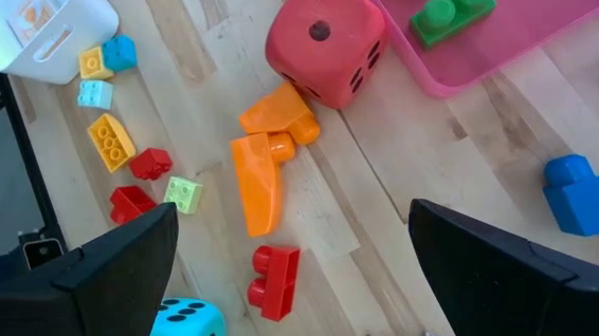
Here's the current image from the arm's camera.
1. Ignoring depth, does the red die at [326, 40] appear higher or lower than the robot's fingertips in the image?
Higher.
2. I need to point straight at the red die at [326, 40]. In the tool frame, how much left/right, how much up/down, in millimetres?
Right 33 mm, up 51 mm.
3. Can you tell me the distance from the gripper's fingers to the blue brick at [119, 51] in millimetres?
376 mm.
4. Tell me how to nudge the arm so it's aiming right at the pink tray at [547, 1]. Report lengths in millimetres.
Right 229 mm, up 83 mm.
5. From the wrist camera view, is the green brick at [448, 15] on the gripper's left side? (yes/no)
No.
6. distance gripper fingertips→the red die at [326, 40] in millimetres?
200 mm.
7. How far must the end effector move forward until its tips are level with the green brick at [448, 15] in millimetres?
211 mm.
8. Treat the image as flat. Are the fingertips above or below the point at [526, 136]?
Below.
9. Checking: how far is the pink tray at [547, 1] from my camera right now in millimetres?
295 mm.
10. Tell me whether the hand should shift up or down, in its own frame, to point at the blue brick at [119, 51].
Up.
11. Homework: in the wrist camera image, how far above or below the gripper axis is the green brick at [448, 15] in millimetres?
Up 71 mm.
